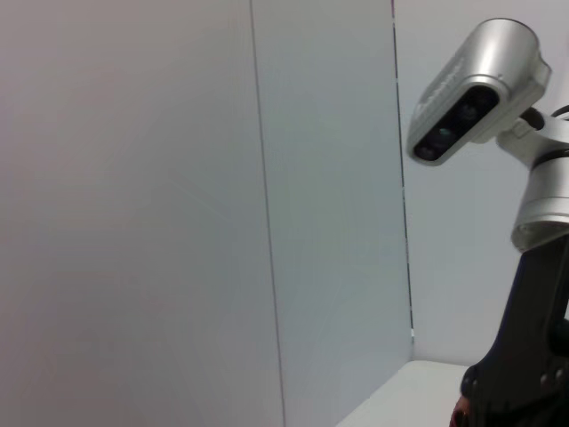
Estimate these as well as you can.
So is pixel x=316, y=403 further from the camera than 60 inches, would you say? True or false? false
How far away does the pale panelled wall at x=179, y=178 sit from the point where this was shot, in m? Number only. 0.50
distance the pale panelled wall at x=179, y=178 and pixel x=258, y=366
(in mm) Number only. 232
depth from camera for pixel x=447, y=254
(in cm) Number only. 91
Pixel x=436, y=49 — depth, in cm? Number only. 86
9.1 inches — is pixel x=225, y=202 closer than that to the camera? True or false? false
